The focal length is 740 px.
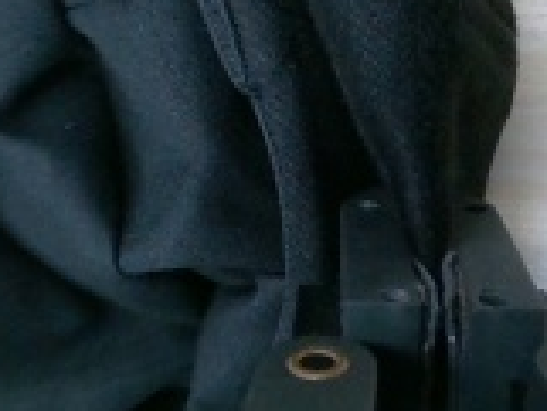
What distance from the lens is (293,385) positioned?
0.070 metres

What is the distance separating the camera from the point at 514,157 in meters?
0.157

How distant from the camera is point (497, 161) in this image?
0.521 ft

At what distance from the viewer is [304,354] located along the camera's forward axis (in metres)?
0.075

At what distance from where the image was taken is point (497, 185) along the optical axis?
0.525ft

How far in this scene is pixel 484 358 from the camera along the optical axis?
0.253ft
